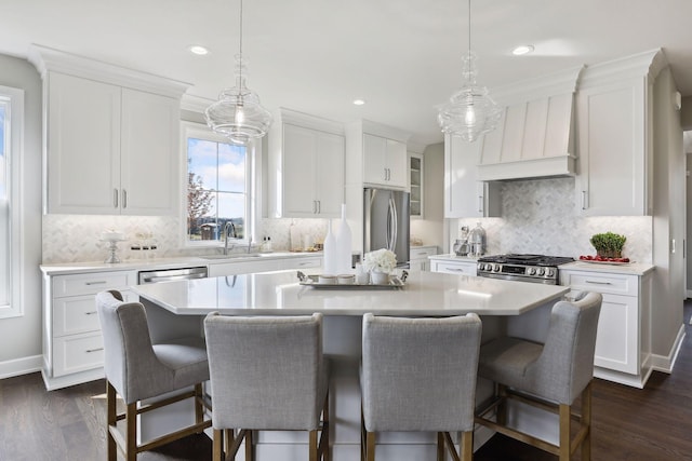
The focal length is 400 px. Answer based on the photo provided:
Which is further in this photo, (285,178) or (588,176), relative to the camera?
(285,178)

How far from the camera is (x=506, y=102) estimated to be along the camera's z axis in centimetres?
406

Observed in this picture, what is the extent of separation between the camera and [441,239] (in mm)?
6512

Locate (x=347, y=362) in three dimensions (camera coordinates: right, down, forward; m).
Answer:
(0.01, 0.62, 1.92)

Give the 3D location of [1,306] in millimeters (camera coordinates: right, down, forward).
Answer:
(-2837, 624, 3330)

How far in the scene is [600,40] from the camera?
2.96m

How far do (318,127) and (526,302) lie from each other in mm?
3829

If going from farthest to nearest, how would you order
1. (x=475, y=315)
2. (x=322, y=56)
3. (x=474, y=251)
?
(x=474, y=251) → (x=322, y=56) → (x=475, y=315)

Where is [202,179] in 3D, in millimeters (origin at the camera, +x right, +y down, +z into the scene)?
(-1595, -566, 4500)

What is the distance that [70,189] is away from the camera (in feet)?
10.9

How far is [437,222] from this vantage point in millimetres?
6516

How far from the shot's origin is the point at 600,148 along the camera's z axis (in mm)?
3555

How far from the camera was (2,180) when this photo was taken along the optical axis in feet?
10.9

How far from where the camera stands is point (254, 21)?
269cm

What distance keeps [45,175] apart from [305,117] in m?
2.68

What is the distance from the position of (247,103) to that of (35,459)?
7.45 feet

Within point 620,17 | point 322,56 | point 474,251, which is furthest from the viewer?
point 474,251

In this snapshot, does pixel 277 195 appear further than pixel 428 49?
Yes

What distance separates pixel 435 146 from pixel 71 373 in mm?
5473

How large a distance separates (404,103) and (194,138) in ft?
7.69

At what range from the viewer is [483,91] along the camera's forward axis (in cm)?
250

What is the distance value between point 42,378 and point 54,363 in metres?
0.39

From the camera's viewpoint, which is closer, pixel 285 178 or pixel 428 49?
pixel 428 49
